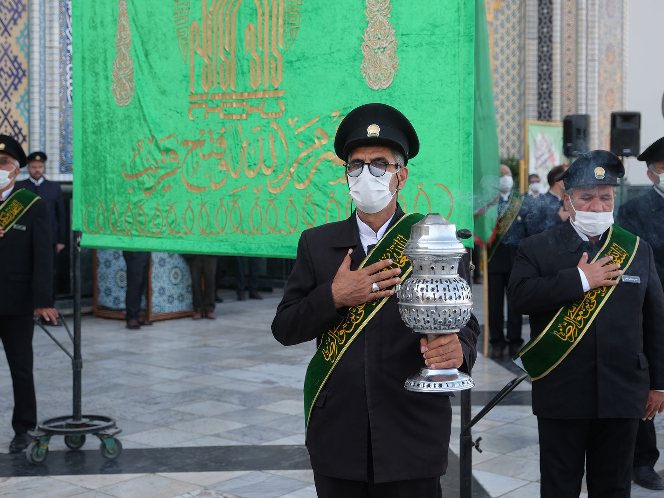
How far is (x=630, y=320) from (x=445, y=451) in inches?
51.4

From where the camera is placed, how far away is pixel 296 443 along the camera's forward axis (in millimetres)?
5508

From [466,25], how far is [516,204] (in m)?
5.34

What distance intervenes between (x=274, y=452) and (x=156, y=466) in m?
0.77

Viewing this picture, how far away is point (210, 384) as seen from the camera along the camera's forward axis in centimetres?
740

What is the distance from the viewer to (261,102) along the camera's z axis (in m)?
4.29

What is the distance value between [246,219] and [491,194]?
4.38ft

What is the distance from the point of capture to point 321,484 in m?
2.49

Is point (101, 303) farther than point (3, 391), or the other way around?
point (101, 303)

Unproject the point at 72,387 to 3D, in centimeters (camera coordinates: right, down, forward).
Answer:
(-206, 110, 642)

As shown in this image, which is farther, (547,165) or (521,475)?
(547,165)

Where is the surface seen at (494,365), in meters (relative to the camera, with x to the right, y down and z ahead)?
(1.65, 1.19, 8.30)

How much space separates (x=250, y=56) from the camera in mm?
4325

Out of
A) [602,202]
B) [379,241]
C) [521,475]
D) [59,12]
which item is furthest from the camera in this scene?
[59,12]

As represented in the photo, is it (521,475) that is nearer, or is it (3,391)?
(521,475)

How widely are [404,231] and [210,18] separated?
8.19ft

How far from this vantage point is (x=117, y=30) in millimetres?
4974

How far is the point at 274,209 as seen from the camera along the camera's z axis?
4238 millimetres

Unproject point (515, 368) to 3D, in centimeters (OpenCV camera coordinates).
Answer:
(182, 119, 814)

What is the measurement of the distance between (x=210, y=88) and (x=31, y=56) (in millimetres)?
7395

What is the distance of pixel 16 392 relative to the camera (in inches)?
209

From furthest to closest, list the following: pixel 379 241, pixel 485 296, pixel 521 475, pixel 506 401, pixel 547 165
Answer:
pixel 547 165, pixel 485 296, pixel 506 401, pixel 521 475, pixel 379 241

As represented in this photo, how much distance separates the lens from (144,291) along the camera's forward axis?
10949 mm
